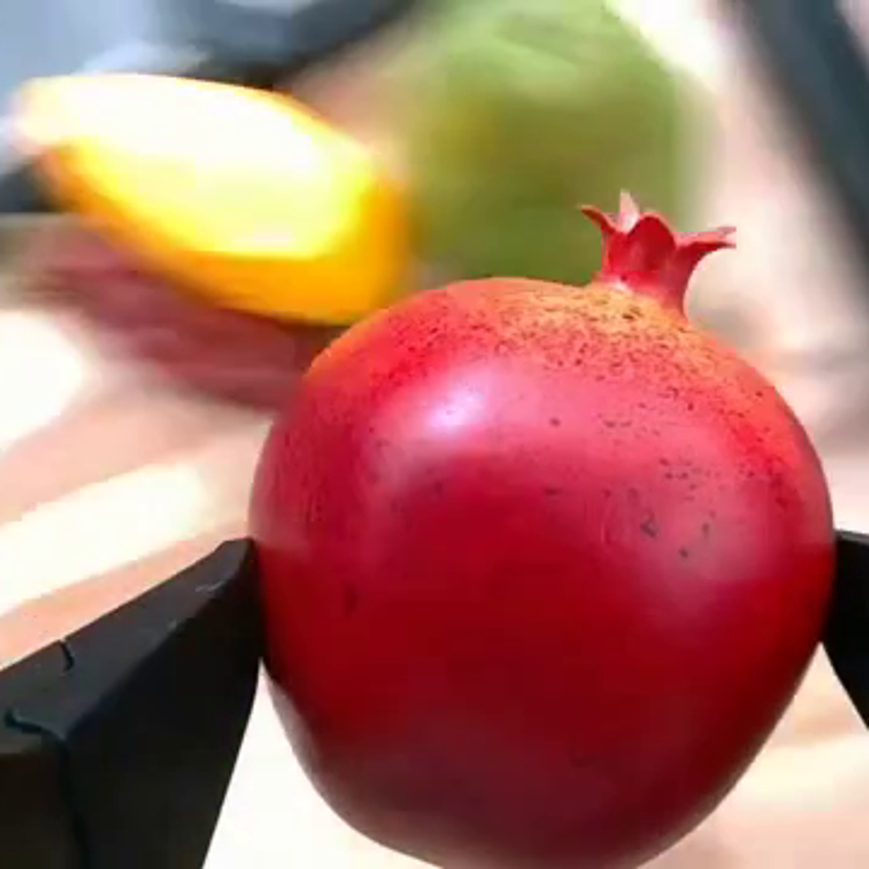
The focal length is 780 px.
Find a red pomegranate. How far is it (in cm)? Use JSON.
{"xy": [546, 568], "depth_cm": 7.7}
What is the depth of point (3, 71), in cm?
29.3
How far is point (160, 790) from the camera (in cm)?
7.2
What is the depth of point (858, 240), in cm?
19.9
